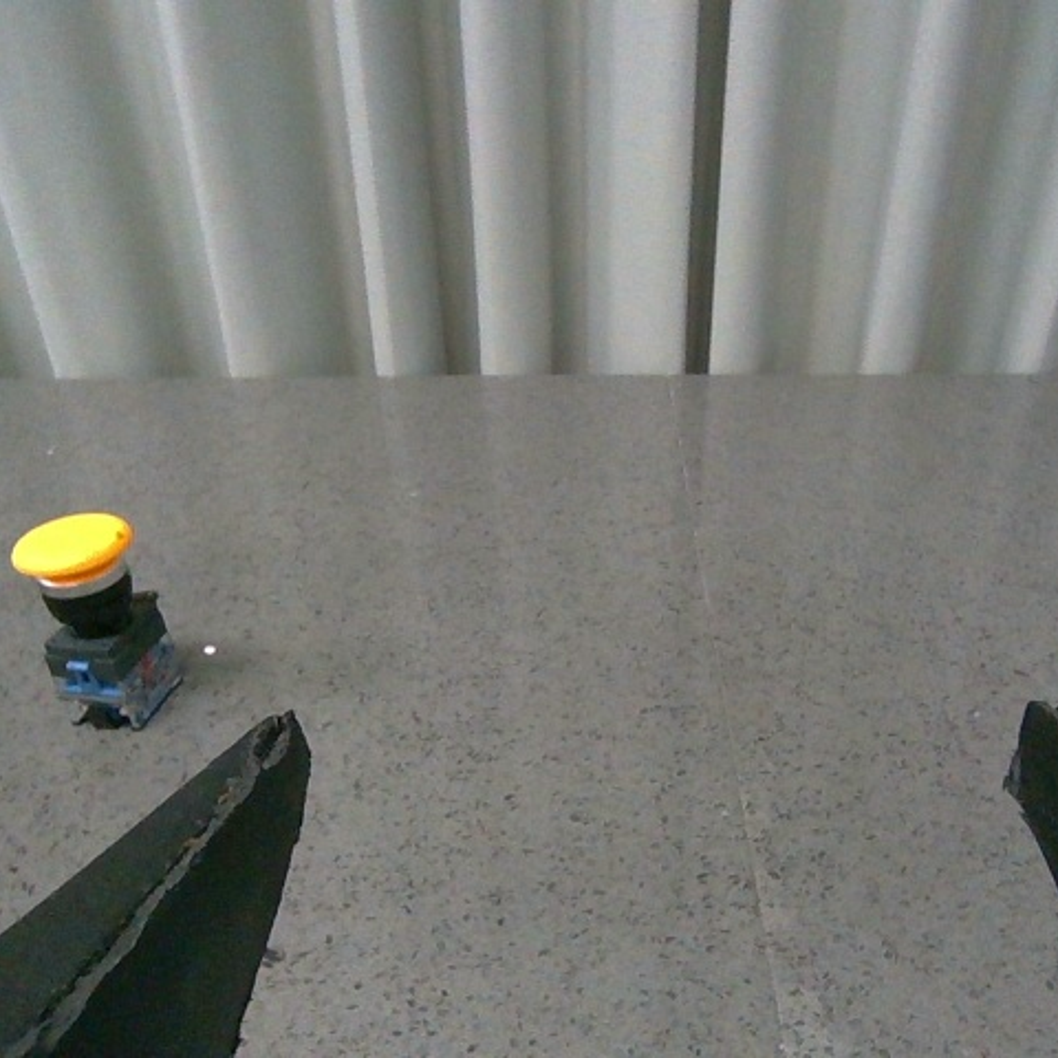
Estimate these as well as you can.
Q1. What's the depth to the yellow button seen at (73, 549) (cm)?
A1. The depth is 30.0 centimeters.

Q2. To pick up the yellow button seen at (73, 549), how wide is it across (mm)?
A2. I'd put it at 38 millimeters.

